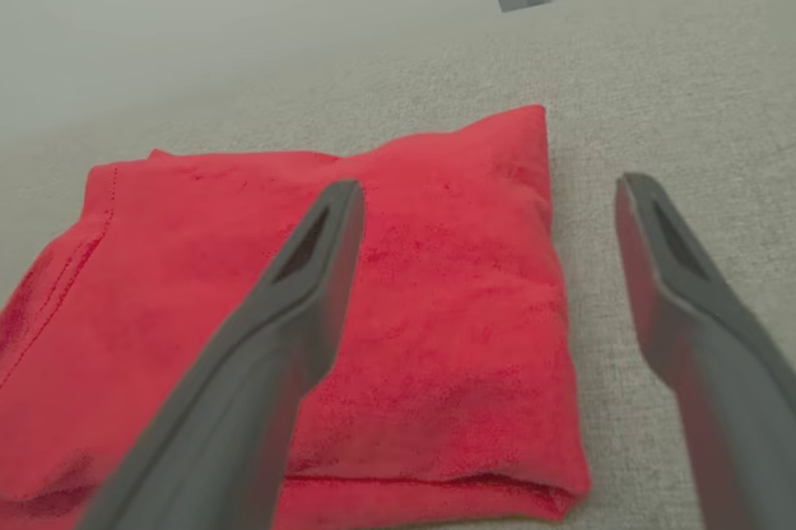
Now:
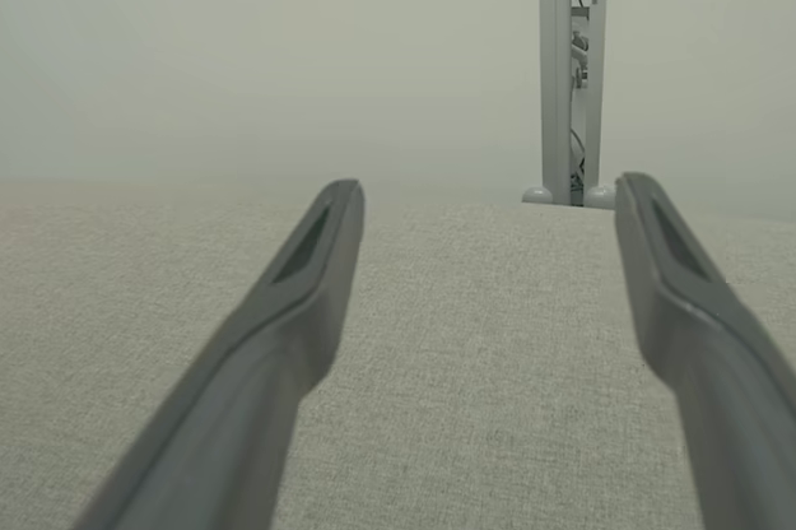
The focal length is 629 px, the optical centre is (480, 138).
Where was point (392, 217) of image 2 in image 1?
[330, 70]
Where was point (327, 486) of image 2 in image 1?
hidden
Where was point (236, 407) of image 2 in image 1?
on the gripper
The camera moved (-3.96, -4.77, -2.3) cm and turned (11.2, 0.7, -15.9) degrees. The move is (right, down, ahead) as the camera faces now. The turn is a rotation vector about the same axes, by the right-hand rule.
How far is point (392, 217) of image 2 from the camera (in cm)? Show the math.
In image 1: (330, 70)
Lens distortion: small
With the camera's turn undone = (330, 70) rotated by (-11.2, -0.7, 15.9) degrees = (331, 152)
Disparity in y = 152 − 217 = -65 px
Pixels from centre = 152 − 138 = 14 px
Depth = (focal length × move down − pixels from centre × move ahead) ÷ disparity = (629 × (-4.77) − 14 × (-2.3)) ÷ (-65) = (-3000.33 − (-32.2)) ÷ (-65) = -2968.13 ÷ (-65) = 45.7 cm
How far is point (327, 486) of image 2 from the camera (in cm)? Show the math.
In image 1: hidden, so can't triangulate
Depth by eye ≈ 24.5 cm
